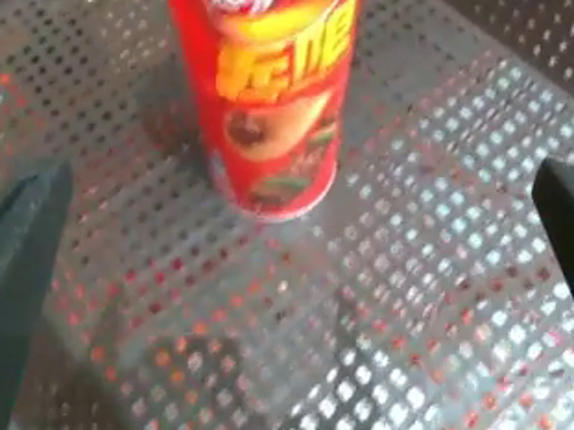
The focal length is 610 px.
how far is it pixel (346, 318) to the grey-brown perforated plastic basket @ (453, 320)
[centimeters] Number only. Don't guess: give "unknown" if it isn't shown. 5.4
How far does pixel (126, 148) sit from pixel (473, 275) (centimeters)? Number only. 20.8
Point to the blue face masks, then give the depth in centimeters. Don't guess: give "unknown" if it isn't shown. unknown
